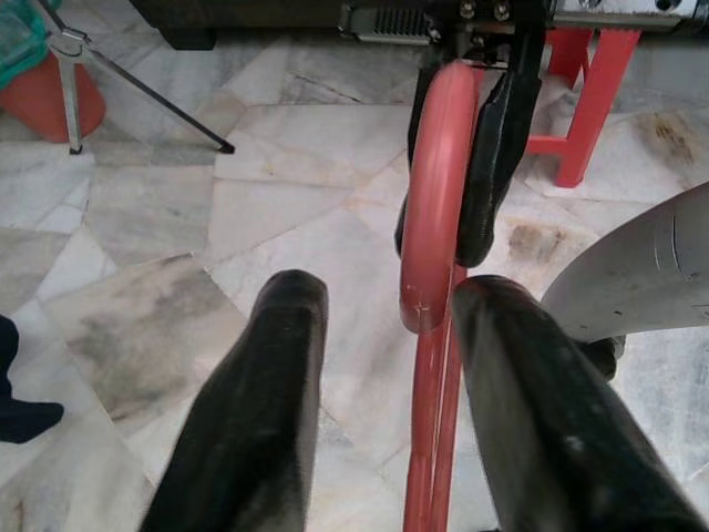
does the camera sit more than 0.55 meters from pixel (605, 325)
nope

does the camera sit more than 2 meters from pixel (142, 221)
nope

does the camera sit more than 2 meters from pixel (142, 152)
nope

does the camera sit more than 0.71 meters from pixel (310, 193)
yep

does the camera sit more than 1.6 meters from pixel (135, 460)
nope

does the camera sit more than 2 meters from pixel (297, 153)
nope

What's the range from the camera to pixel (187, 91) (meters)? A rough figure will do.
1.17

